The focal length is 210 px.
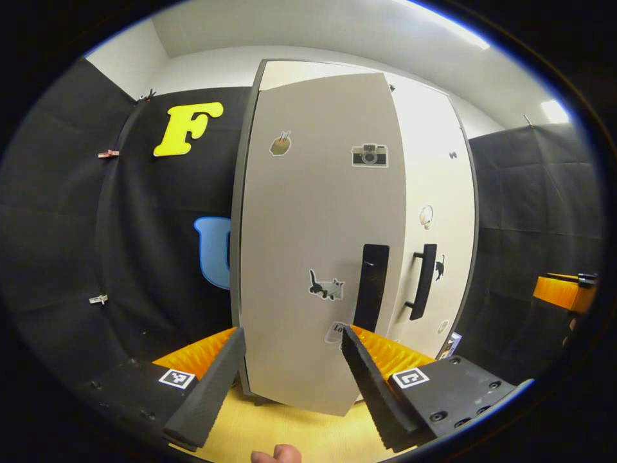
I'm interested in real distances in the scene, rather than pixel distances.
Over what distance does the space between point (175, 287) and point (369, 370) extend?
2.787 ft

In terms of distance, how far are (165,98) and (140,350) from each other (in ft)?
4.717

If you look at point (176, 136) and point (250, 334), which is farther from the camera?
point (176, 136)

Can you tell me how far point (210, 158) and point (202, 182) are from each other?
4.80 inches

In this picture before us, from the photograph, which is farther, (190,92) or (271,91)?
(190,92)

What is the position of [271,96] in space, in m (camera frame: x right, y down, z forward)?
(-0.066, -0.301, 0.314)

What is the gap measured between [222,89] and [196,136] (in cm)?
35.2

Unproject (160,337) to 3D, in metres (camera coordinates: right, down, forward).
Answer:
(-0.656, 0.548, 0.631)

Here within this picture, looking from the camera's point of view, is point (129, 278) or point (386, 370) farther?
point (129, 278)

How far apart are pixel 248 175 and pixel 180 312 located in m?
0.753

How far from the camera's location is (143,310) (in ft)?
1.995

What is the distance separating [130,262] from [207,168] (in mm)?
553

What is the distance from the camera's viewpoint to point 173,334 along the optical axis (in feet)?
2.166

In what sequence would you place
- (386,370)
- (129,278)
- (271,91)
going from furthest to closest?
(129,278) → (271,91) → (386,370)

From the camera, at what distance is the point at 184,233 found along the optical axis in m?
0.698

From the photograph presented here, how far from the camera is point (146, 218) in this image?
639 millimetres

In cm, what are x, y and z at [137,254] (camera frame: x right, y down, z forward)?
(-69.6, 10.8, 61.9)

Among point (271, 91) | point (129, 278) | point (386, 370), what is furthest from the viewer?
point (129, 278)

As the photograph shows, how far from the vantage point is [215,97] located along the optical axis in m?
0.711

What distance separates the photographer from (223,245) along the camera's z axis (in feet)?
2.435

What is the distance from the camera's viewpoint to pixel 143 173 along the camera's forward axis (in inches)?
24.71

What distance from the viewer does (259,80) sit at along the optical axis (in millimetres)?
335

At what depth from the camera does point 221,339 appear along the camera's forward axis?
0.114 m
